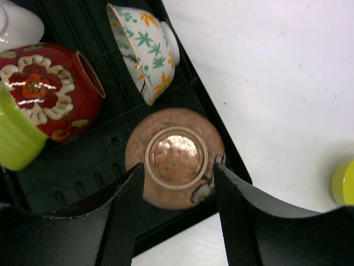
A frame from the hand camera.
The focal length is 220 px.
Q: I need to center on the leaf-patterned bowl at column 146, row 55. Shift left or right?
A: Left.
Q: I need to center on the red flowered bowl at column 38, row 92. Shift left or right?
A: Left.
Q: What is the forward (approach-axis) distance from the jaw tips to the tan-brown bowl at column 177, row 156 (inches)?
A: 2.0 in.
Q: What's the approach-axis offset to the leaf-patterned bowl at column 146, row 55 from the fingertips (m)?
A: 0.119 m.
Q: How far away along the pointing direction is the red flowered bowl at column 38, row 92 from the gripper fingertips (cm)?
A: 7.9 cm.
